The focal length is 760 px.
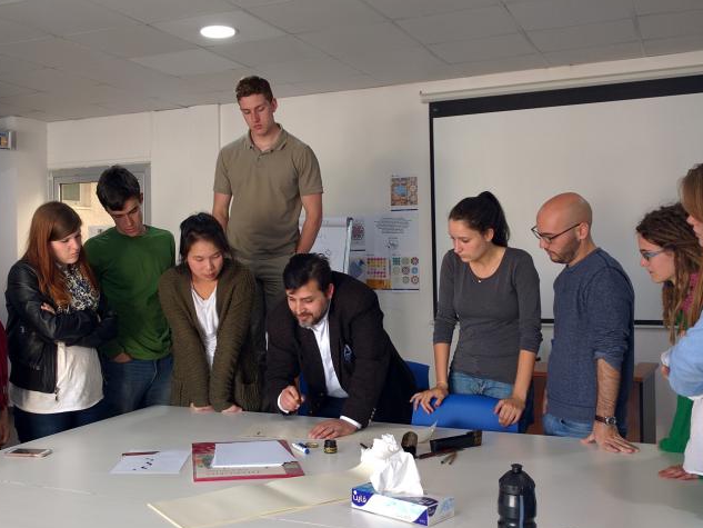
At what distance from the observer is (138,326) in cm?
323

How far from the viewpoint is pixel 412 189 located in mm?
5590

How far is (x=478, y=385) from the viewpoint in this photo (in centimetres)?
283

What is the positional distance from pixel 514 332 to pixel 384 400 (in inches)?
21.9

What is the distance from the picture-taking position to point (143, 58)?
4.77 meters

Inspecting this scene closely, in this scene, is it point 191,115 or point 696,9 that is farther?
point 191,115

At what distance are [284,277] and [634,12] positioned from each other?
2.59 m

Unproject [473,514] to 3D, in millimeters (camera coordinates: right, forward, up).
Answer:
(281, 1729, -574)

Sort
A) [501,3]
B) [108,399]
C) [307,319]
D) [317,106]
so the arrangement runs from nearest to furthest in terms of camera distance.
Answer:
[307,319], [108,399], [501,3], [317,106]

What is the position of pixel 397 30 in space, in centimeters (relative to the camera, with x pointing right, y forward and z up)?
(26, 424, 131)

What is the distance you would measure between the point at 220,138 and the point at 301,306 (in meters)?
3.89

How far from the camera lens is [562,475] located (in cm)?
200

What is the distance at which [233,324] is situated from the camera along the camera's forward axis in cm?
287

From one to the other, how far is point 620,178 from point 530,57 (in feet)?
3.29

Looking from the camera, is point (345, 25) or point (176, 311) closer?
point (176, 311)

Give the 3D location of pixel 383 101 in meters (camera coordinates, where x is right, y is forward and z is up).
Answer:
(0.24, 5.65, 1.21)

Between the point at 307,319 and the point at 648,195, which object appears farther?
the point at 648,195

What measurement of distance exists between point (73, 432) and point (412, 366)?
1406 millimetres

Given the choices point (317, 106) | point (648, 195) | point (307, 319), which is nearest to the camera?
point (307, 319)

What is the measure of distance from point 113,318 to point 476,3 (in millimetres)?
2347

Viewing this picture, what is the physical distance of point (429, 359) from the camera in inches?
221

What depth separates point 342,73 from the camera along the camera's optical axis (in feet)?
17.1

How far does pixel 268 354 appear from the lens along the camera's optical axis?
2.82 metres
